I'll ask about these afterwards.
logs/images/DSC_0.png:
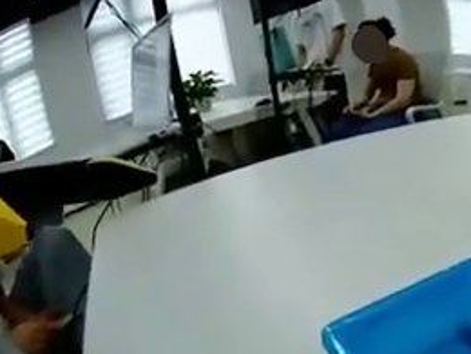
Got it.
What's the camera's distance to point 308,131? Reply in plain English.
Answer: Roughly 2.34 m.
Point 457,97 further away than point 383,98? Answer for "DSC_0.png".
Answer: yes
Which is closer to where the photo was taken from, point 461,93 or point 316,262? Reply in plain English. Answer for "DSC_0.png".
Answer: Point 316,262 is closest.
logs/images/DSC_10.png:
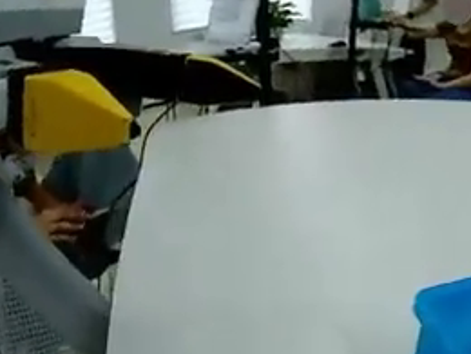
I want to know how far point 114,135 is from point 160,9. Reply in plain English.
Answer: About 4.40 m apart.
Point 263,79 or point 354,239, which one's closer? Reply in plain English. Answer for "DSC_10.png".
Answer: Point 354,239 is closer to the camera.
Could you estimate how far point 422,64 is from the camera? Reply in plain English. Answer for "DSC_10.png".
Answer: Roughly 2.13 m from the viewpoint.
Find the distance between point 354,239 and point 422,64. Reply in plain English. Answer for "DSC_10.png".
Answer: It comes to 2.24 m.
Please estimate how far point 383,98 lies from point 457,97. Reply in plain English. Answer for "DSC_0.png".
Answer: 1.34 m or so.
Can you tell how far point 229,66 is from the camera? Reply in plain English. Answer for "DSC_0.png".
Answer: Depth: 4.32 m.
